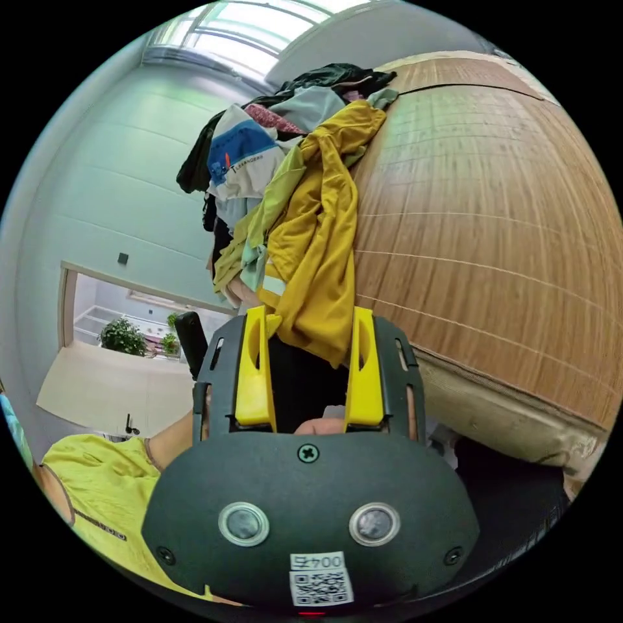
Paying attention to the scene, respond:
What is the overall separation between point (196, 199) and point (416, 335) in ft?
8.522

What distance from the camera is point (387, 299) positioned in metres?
0.264

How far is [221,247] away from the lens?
1.015 m

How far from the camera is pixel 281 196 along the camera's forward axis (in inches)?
17.40

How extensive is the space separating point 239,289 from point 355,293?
26.92 inches

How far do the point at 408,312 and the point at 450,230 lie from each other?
0.466ft

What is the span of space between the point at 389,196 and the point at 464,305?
0.827 feet

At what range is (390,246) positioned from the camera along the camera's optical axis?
27.6cm

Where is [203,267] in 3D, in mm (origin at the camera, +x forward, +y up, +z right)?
(2038, 624, -1395)

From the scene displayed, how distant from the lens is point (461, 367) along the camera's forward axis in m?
0.167

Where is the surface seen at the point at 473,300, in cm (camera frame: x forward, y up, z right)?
(17.3, 1.9, 19.8)

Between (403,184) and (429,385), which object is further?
(403,184)

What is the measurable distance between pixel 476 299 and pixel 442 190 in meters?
0.197

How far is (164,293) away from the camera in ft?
6.081

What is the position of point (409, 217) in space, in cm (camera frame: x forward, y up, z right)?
(25.7, 16.7, 16.5)

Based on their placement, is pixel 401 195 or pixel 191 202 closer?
pixel 401 195

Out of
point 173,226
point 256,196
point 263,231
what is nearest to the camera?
point 263,231

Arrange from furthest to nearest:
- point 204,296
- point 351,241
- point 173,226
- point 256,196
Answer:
point 204,296 → point 173,226 → point 256,196 → point 351,241

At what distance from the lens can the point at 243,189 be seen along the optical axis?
61.8cm

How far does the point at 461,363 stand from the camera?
0.553 feet

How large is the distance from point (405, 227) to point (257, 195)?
65.8cm

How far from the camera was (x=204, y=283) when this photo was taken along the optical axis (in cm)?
215.4

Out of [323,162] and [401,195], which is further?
[323,162]
